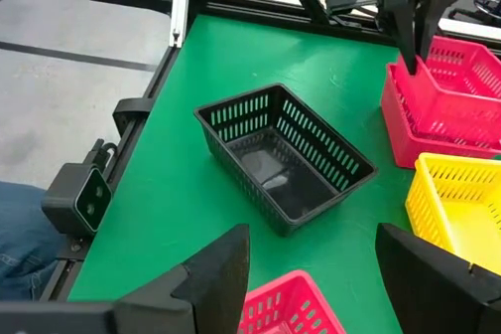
How deep is the black basket @ column 293, row 162 relative to the fingertips, in the gripper's pointing direction, in centimetres? Leave out the unit.
=> 24
would 30 cm of forward travel leave the gripper short of the yellow basket @ column 480, row 212
Answer yes or no.
=> no
Before grasping the red basket @ column 412, row 143, should you move the gripper right? Answer yes or no.
=> yes
From the tips of the fingers, how far forward along the approach axis is the red basket @ column 412, row 143, in centimetres? Leave out the unit.
=> 24
How much lateral travel brings the tool tip in line with the yellow basket @ column 480, row 212, in centimetres? Leave out the unit. Positive means right.
=> +20
